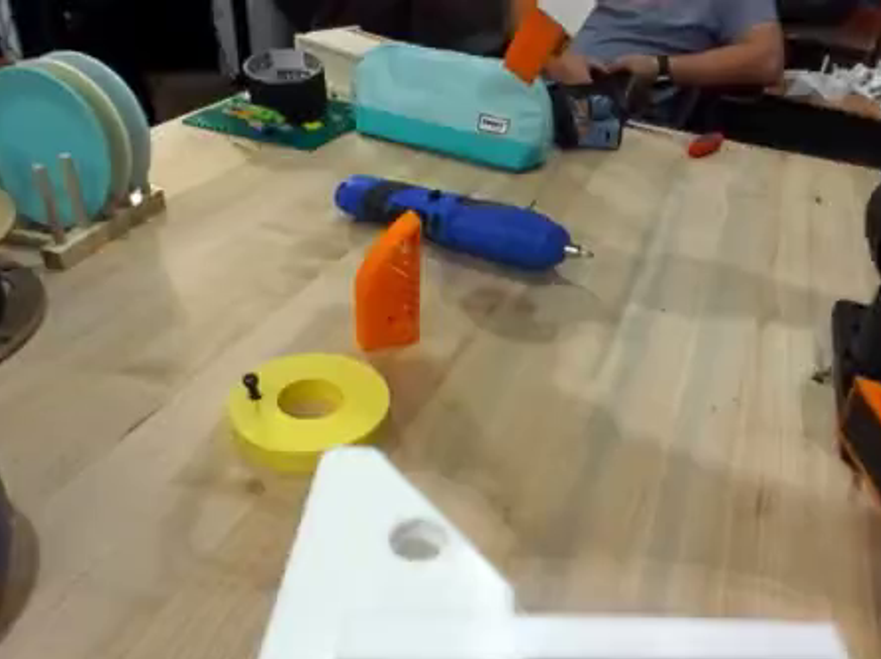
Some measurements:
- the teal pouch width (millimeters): 103
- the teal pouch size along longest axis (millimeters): 229
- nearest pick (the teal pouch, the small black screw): small black screw
